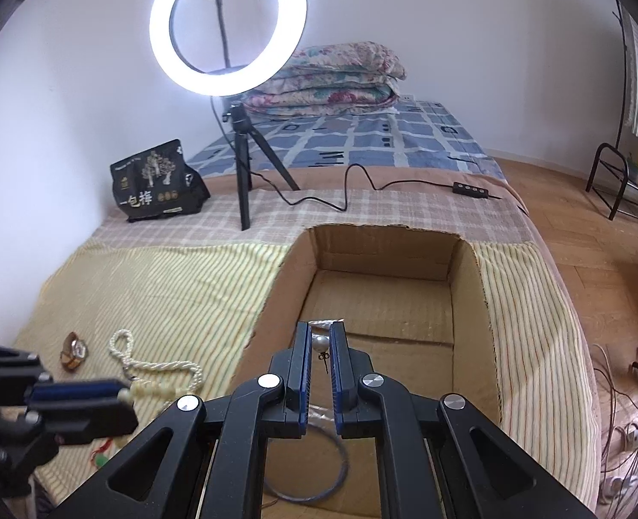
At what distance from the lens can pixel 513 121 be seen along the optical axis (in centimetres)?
109.3

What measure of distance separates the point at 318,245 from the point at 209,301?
148mm

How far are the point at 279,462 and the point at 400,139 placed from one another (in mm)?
780

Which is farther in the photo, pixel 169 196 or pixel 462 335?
pixel 169 196

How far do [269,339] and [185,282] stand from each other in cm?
18.8

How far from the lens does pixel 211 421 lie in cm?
6.2

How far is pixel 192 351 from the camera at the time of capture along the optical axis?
24.8 cm

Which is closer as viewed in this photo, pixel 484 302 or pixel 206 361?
pixel 484 302

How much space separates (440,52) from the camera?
3.219 ft

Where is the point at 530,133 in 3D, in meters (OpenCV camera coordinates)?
(1.301, -0.781, 1.092)

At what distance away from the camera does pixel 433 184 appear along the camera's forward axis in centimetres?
43.6

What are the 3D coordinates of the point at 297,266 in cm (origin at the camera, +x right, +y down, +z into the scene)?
(-2.1, 0.7, 25.9)

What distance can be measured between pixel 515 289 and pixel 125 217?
785 millimetres

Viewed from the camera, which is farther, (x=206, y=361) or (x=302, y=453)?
(x=206, y=361)

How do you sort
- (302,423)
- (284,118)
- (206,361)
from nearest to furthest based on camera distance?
1. (302,423)
2. (206,361)
3. (284,118)

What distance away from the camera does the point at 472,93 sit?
1084mm

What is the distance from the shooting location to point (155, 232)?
0.446 m

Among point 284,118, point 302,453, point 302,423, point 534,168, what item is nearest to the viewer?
point 302,423

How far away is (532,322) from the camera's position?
0.681 feet

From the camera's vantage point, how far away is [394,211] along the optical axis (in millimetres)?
385

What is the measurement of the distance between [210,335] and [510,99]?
1.757 metres

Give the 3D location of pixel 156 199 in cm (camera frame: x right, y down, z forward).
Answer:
(-33.1, -12.4, 45.6)

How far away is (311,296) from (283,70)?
995 millimetres
